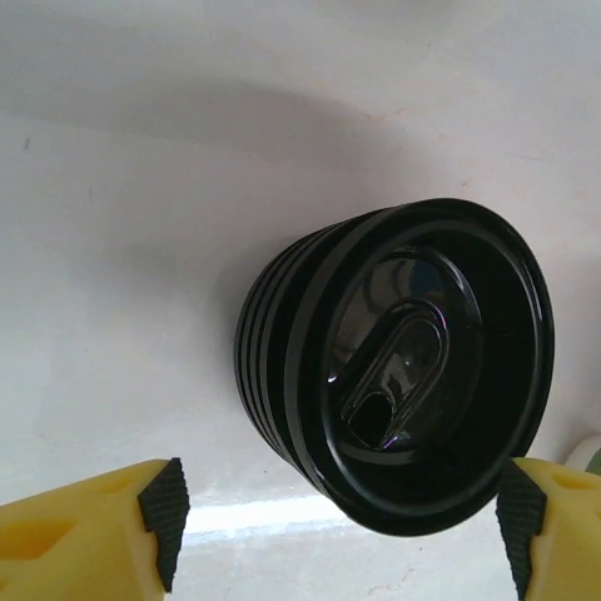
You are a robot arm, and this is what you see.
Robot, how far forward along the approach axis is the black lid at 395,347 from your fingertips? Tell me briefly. Approx. 0.063 m.
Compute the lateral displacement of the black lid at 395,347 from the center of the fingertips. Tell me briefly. Approximately 0.017 m to the right.
